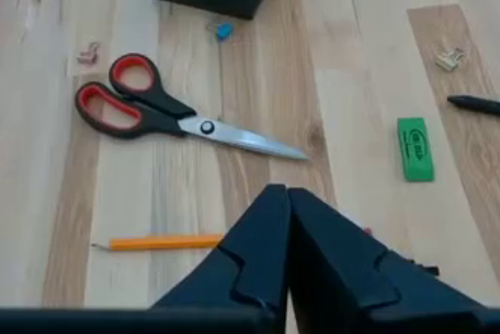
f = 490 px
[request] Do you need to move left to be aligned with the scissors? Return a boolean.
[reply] true
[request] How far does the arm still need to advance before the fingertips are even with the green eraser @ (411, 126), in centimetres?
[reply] 24.3 cm
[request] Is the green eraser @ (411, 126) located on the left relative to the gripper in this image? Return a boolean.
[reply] false
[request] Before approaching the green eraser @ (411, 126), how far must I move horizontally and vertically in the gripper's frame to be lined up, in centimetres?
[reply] 11.2 cm to the right; 6.6 cm down
